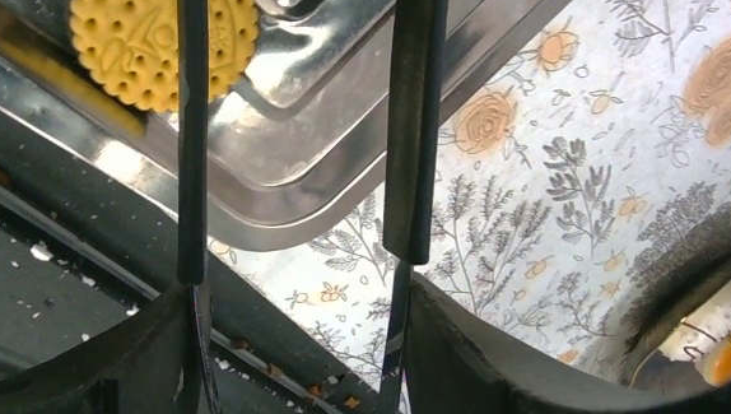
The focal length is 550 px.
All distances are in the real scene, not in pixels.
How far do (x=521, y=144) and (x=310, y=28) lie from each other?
0.120 metres

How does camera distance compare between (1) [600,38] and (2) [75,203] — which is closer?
(2) [75,203]

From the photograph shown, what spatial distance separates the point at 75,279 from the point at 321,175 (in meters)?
0.092

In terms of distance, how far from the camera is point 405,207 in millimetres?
130

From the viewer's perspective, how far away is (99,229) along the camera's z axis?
0.179 meters

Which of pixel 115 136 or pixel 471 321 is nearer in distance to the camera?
pixel 471 321

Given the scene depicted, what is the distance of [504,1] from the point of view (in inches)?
7.45

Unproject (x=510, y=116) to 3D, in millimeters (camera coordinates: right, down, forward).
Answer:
(59, -37, 235)

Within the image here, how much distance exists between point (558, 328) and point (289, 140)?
0.261 metres

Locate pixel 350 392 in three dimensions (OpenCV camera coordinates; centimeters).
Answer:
(-0.9, 10.7, 31.5)

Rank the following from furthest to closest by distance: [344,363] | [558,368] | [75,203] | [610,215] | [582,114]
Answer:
[610,215], [344,363], [582,114], [75,203], [558,368]

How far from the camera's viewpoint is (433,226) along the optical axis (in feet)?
0.828

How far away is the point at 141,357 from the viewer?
0.086 m

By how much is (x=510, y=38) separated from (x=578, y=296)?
0.704 feet

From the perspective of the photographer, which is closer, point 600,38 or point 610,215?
point 600,38

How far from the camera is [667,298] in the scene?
16.85 inches

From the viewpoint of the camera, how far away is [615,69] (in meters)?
0.248

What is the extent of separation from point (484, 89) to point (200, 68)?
134 mm

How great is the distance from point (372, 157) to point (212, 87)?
66mm

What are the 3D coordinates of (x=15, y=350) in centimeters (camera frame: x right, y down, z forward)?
(-12.4, 5.1, 18.1)

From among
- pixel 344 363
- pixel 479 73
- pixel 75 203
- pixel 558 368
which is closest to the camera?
pixel 558 368

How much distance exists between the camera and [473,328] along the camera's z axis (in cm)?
10.3

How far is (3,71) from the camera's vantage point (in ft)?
0.407
